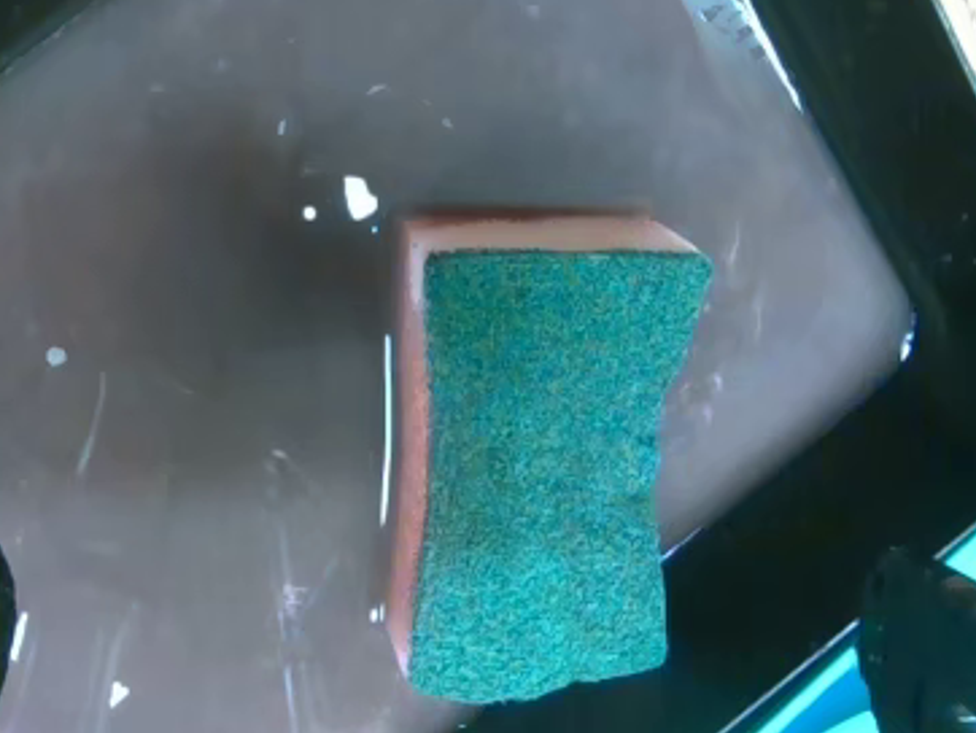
Quick one: fingertip distance to the tray located at [958, 427], in mm?
Answer: 151 millimeters
Does the direction the gripper faces take it within 10 millimeters of the sponge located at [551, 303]? True or false?
Answer: false
